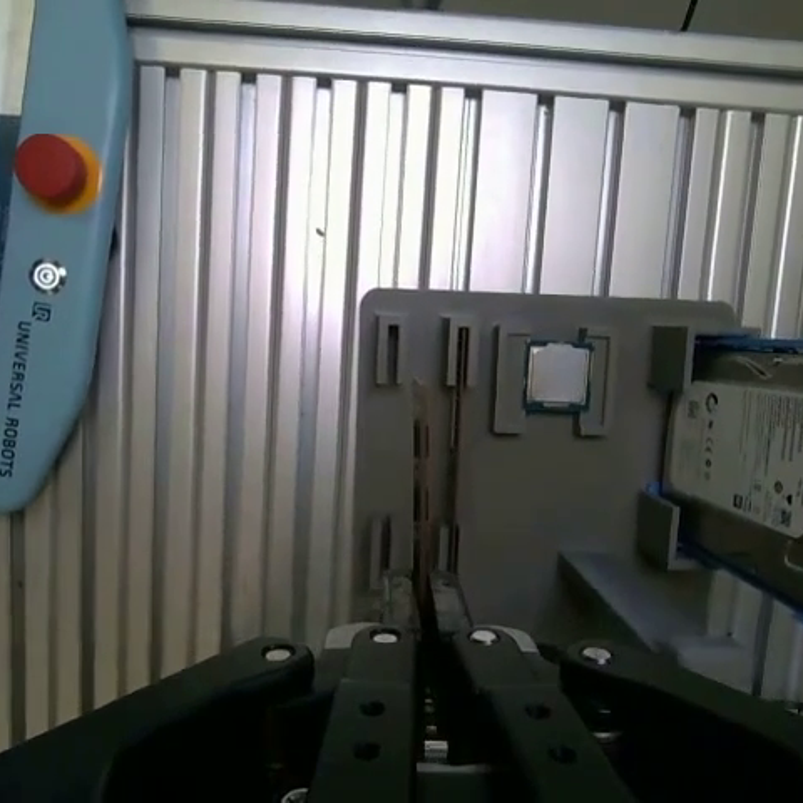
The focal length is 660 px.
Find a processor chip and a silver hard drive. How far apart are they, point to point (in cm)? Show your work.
Processor chip: at (559, 375), depth ≈ 34.9 cm
Silver hard drive: at (770, 467), depth ≈ 27.7 cm
Offset in the image plane ≈ 8.1 cm
Depth offset = 34.9 − 27.7 = 7.2 cm
Distance = √(offset in the image plane² + depth offset²) = √(8.1² + 7.2²) = 10.8 cm
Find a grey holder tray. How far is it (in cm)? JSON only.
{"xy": [537, 552], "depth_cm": 37.0}
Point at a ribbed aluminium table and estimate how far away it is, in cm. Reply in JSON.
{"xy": [251, 335], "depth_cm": 36.1}
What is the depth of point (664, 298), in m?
0.36
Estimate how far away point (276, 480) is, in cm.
36.9
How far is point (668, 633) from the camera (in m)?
0.25
